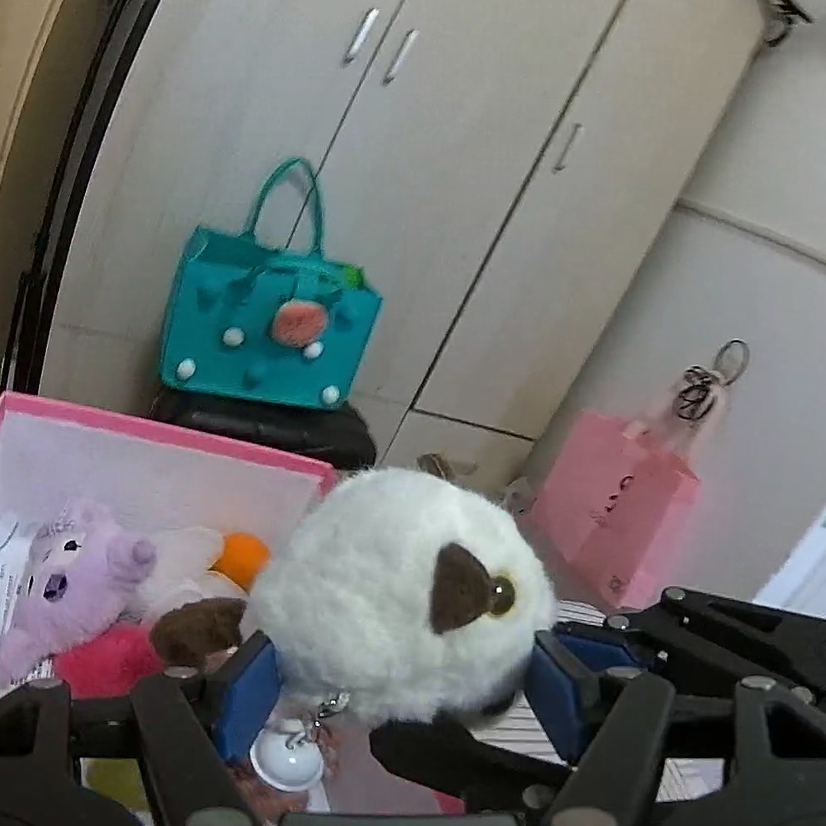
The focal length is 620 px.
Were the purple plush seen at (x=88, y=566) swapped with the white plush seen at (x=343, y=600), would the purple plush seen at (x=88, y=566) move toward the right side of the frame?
Yes
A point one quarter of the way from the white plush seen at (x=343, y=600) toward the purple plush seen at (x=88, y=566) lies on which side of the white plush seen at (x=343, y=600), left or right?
Left
